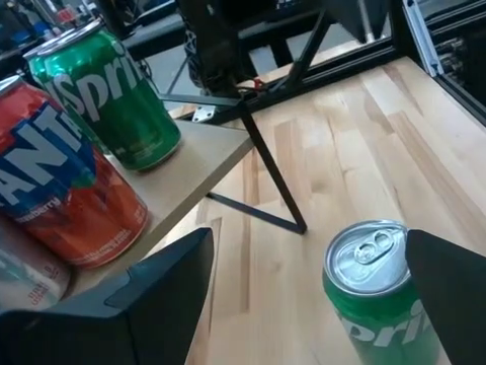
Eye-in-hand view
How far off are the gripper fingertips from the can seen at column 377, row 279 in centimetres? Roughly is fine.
Something like 7 cm.
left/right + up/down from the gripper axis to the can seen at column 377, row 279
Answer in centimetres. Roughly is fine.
Shift 4 cm to the right and 5 cm down.
